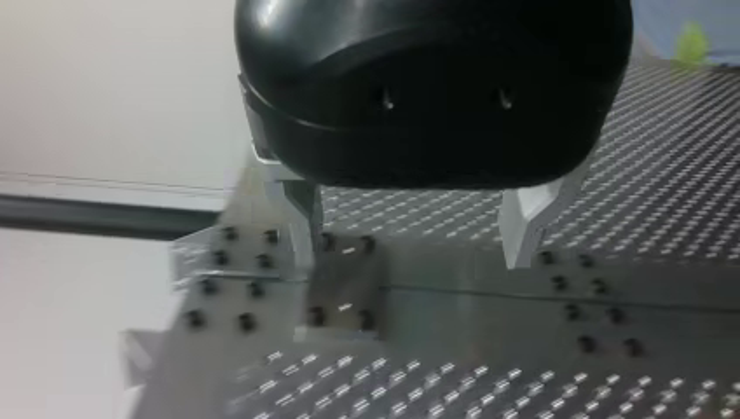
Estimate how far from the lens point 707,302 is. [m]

around 0.386 m

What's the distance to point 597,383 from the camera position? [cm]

around 31.1 cm

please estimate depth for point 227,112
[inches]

around 61.0 in

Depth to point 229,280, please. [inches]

around 13.8 in

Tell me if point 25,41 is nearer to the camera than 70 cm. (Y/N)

N

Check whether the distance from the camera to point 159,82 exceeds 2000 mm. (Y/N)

N

